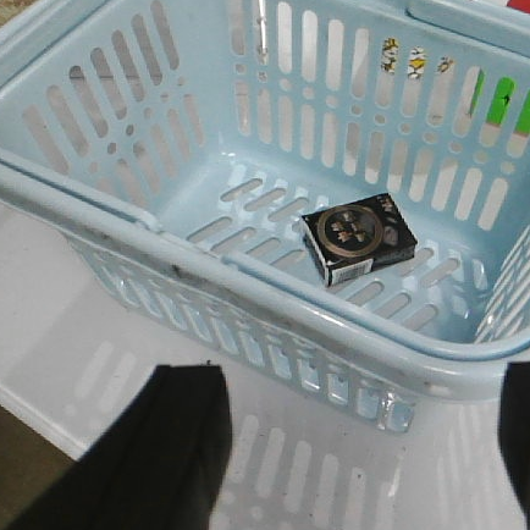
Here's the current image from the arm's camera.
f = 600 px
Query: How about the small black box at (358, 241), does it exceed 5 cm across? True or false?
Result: true
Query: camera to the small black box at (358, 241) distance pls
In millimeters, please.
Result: About 437 mm from the camera.
